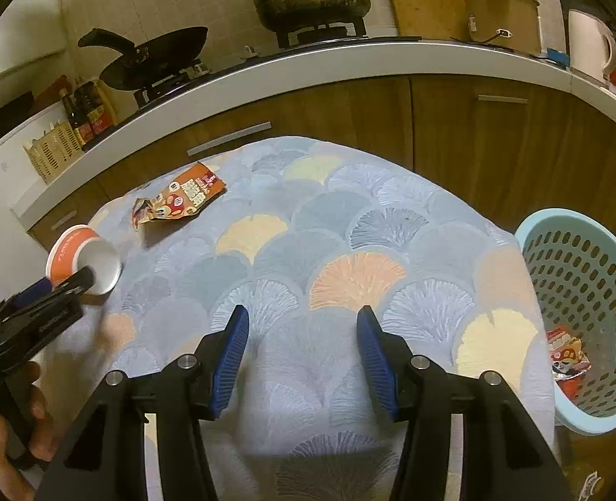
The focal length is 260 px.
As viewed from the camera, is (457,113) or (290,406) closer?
(290,406)

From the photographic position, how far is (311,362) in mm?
124

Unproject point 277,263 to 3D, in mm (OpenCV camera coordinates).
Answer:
(-21, 9, 173)

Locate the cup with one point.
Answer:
(79, 263)

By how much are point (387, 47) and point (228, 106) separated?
248mm

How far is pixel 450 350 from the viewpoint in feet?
0.36

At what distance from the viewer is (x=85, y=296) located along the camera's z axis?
0.660ft

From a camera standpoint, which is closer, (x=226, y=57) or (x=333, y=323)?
(x=333, y=323)

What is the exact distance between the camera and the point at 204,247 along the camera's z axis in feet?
0.66

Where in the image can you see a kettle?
[589,46]

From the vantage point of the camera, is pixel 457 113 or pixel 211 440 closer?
pixel 211 440

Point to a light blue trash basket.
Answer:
[577,314]

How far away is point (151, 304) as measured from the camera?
17.4 cm

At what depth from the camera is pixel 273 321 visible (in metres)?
0.14

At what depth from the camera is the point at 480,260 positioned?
0.447 feet

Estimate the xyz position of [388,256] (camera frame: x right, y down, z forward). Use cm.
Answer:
(5.0, 0.4, 15.6)

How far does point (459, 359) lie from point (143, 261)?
0.26 meters

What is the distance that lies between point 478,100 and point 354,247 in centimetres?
41.3

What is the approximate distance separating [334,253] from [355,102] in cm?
29.0

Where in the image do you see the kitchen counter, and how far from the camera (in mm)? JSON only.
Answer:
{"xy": [305, 75], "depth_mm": 299}

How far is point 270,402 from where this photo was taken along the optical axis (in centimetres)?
11.3
